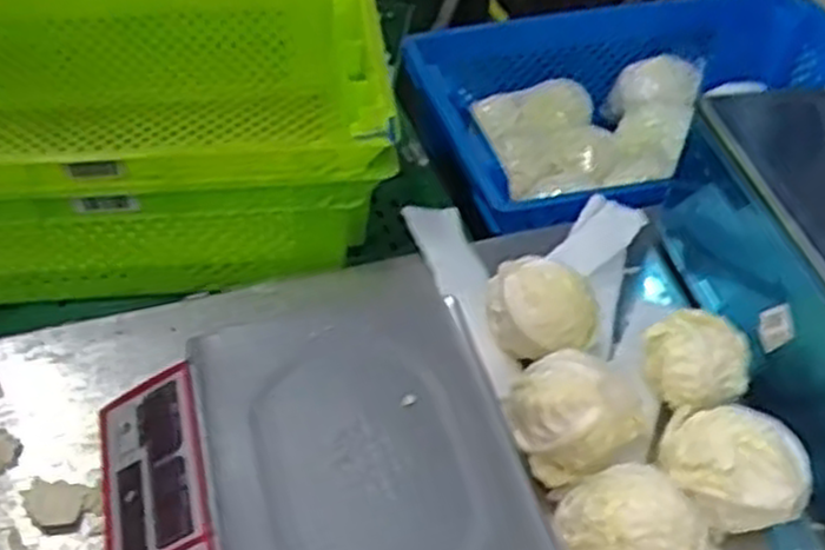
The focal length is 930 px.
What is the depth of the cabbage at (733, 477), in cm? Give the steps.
Edge pixels: (658, 466), (811, 467)
Real size ≈ 12.0 cm
Size in pixels = √((811 - 658)² + (467 - 466)²) = 153 px
Depth = focal length × real size / size in pixels = 930 × 12.0 / 153 = 72.9 cm
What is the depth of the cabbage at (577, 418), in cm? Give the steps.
Edge pixels: (519, 448), (633, 386)
Real size ≈ 10.3 cm
Size in pixels = √((633 - 519)² + (448 - 386)²) = 130 px
Depth = focal length × real size / size in pixels = 930 × 10.3 / 130 = 73.7 cm
